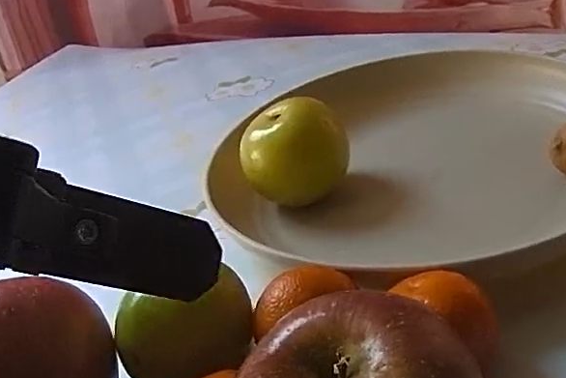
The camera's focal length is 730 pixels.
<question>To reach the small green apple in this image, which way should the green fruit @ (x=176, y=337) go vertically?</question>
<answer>up</answer>
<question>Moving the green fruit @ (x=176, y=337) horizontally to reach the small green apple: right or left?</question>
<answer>right</answer>
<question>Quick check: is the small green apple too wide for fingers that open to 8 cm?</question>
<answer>nope</answer>
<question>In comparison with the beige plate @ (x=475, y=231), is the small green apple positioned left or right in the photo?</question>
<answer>left</answer>
